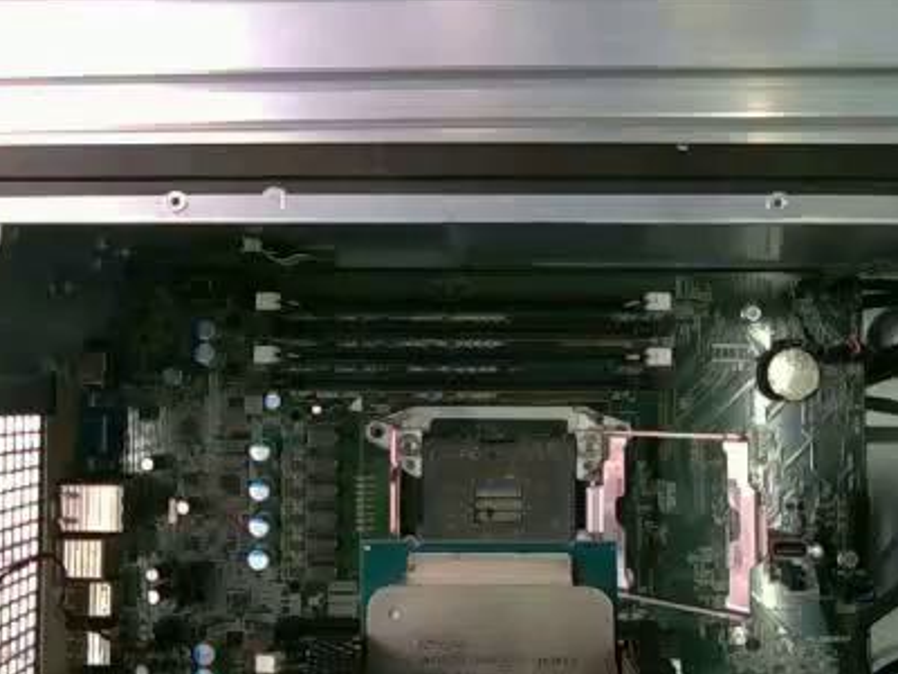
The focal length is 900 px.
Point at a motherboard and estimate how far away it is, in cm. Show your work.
Position in the image: (286, 416)
Edge pixels: (62, 506), (865, 522)
Size in the image = sqrt((865 - 62)^2 + (522 - 506)^2) = 803 px
True size ≈ 30.1 cm
Depth = focal length * true size / size in the image = 900 * 30.1 / 803 = 33.7 cm
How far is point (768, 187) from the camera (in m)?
0.202
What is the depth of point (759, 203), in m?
0.201
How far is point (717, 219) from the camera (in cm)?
20.2
